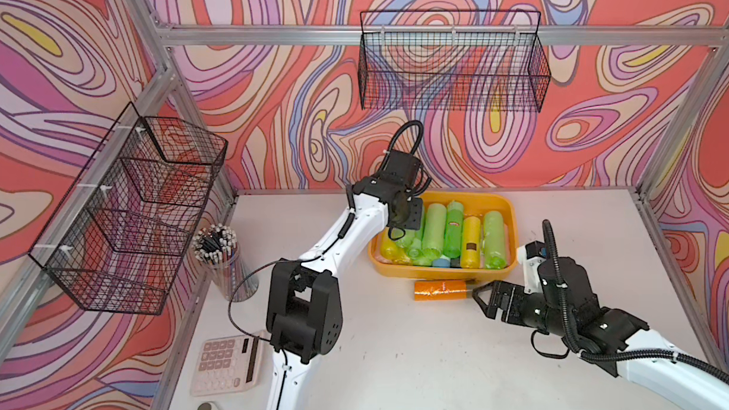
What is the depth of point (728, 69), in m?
0.946
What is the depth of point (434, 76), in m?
1.009
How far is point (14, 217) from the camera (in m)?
0.600
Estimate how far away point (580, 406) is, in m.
0.860
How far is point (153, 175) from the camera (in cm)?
78.3
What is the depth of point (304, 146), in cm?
115.1
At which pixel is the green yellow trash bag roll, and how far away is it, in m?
(471, 253), 0.990 m
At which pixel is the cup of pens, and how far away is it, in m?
(216, 245), 0.913 m
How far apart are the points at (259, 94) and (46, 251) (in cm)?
56.0
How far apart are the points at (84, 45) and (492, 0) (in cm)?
74.6
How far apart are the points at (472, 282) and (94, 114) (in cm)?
79.1
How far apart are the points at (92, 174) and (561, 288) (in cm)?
77.6
